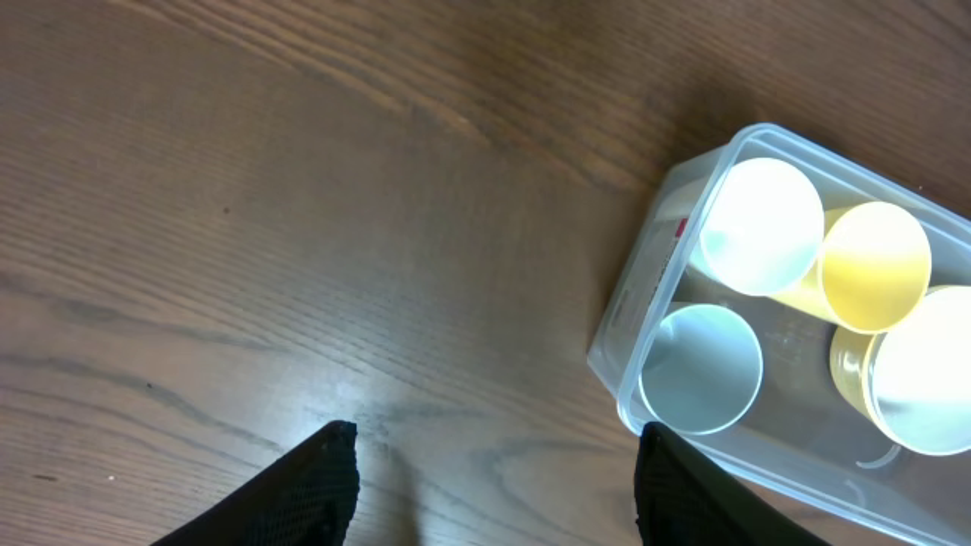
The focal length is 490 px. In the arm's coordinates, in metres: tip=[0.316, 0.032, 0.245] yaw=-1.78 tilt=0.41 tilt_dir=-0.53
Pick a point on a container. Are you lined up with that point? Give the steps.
Container: pixel (800, 446)
Where the gripper would land: (437, 295)
Error right in the picture ≈ 0.293 m
Error up in the picture ≈ -0.124 m
Picture right, in the arm's axes = (cos(yaw), sin(yaw)) = (cos(-1.78), sin(-1.78)) = (-0.208, -0.978)
Picture up, in the arm's axes = (-sin(yaw), cos(yaw)) = (0.978, -0.208)
Move = error right · picture right + error up · picture up = 0.293 · (-0.208, -0.978) + (-0.124) · (0.978, -0.208) = (-0.182, -0.261) m
Target = tip + move = (0.316, 0.032) + (-0.182, -0.261) = (0.134, -0.229) m
Distance to move = √((-0.182)² + (-0.261)²) = 0.318 m
Lined up (within 0.02 m)? 0.318 ≥ 0.02, so no
